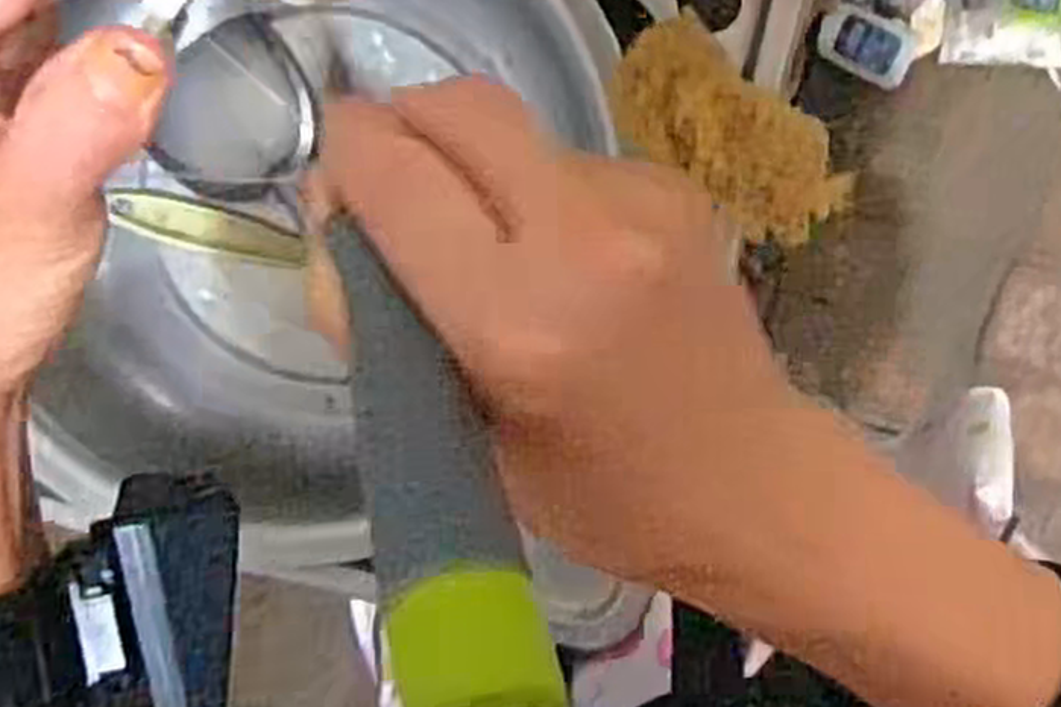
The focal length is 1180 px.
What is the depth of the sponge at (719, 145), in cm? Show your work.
Opposite edges: (623, 54), (826, 222)
Real span ≈ 12.5 cm
Apparent span = √((826 - 623)² + (222 - 54)²) = 264 px
Depth = focal length · real span / apparent span = 1180 · 12.5 / 264 = 55.9 cm
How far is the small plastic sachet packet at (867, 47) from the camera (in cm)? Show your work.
Opposite edges: (819, 22), (913, 66)
Real span ≈ 10.8 cm
Apparent span = √((913 - 819)² + (66 - 22)²) = 104 px
Depth = focal length · real span / apparent span = 1180 · 10.8 / 104 = 122.5 cm
